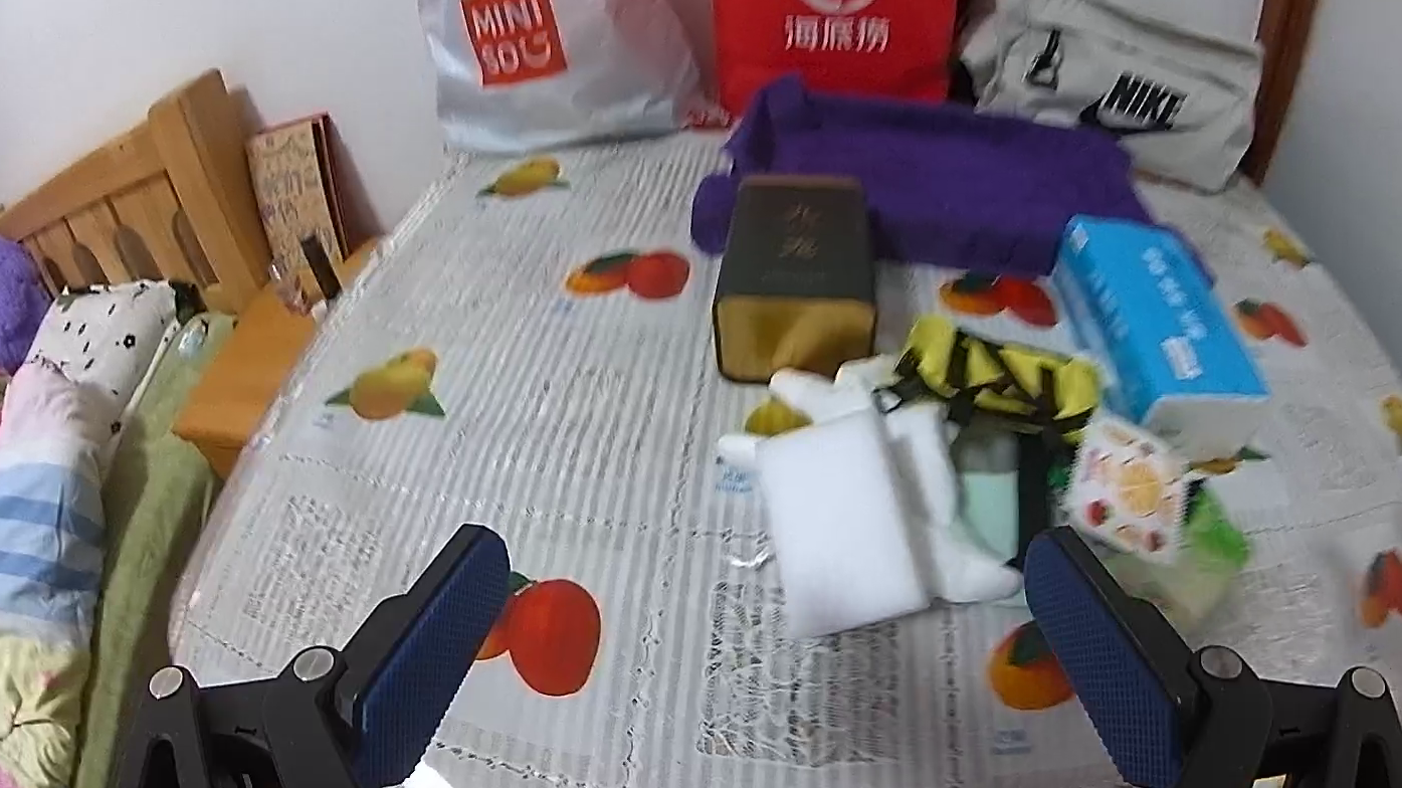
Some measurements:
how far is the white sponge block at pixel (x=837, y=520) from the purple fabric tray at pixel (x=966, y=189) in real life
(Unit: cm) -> Just about 35.4 centimetres.
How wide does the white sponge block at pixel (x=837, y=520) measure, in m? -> Approximately 0.050 metres.
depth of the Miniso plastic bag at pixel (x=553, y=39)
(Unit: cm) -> Approximately 43.3 centimetres.
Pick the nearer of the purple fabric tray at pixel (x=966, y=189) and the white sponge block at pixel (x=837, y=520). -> The white sponge block, it seems.
